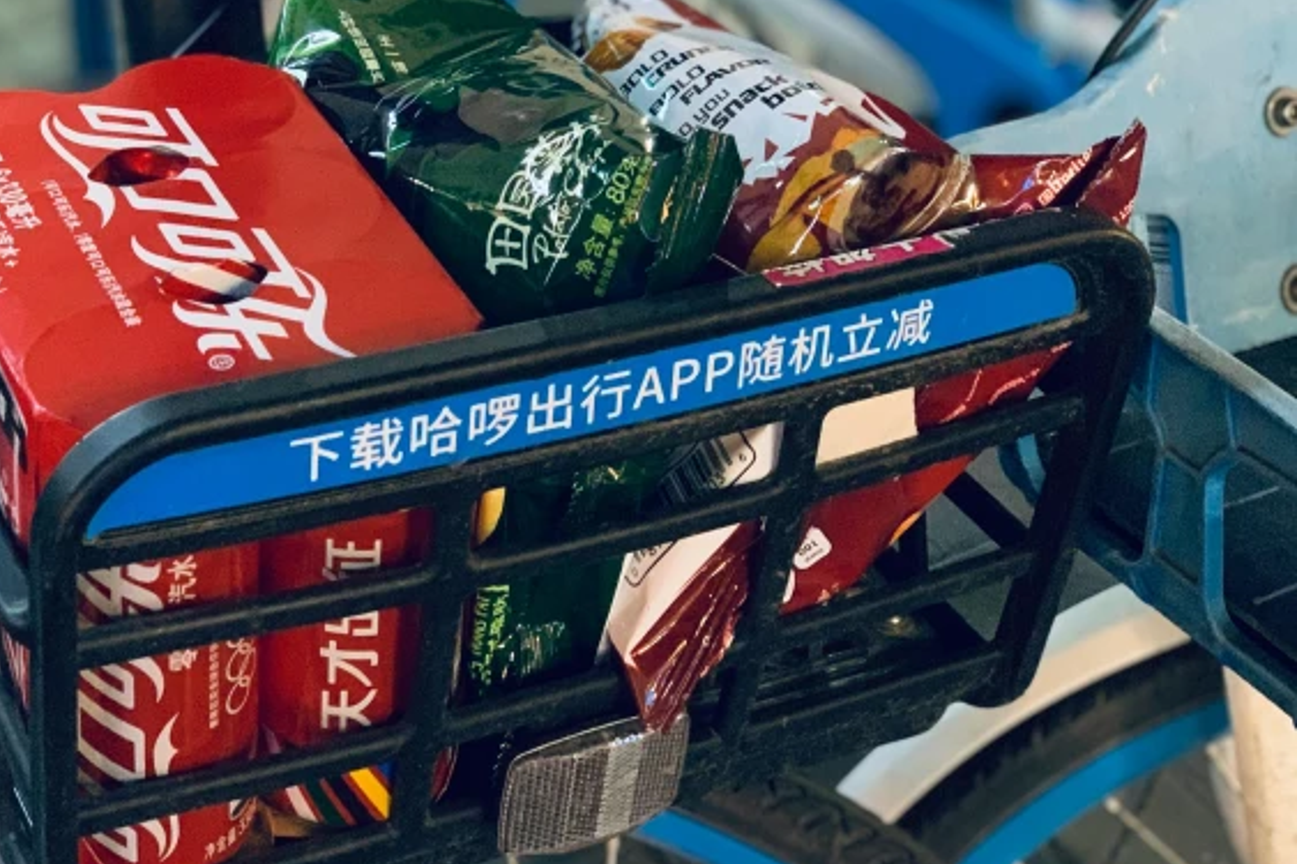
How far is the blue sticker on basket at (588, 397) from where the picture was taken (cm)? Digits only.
72.1
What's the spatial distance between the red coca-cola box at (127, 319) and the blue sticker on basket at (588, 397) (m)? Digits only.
0.107
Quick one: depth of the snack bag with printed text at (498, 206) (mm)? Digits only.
773
